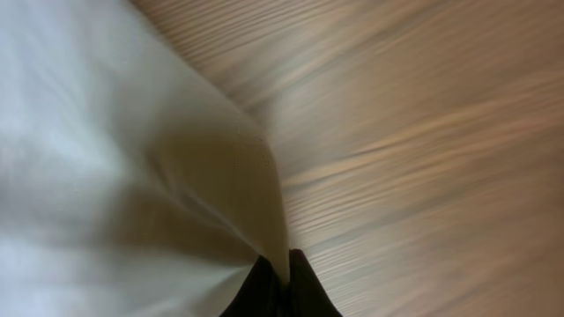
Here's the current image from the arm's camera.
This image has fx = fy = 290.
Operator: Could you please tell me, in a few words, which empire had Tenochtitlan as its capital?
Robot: The Aztec Empire
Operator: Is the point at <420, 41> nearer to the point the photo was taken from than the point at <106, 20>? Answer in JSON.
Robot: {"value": false}
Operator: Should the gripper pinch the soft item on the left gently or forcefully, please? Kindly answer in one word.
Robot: Gently
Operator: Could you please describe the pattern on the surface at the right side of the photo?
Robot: It has blurry diagonal streaks in lighter and darker brown, resembling wood grain.
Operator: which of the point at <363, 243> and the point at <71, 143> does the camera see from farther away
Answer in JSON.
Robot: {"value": "point at <363, 243>"}
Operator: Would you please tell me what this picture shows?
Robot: It is a blurry close-up of pale, draped fabric on the left beside a brown, wood-like surface, with dark gripper tips at the bottom edge.
